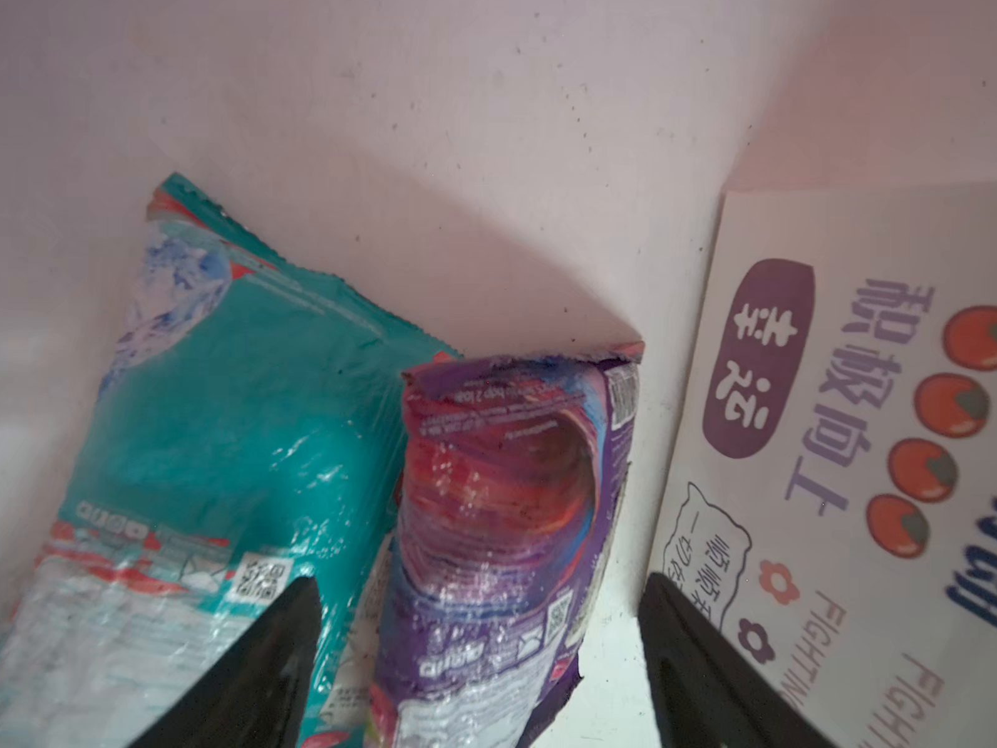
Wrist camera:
Measured left/right from the fingertips, the teal pouch at column 258, row 419 sits 5.2 centimeters to the left.
Measured left/right from the fingertips, the purple pouch at column 506, row 492 sits 0.8 centimeters to the right.
Pointing the TCP at the purple pouch at column 506, row 492 means moving it in the image up.
In the tool frame, the up-or-down offset from the tool line to the teal pouch at column 258, row 419 is 3.0 centimeters up.
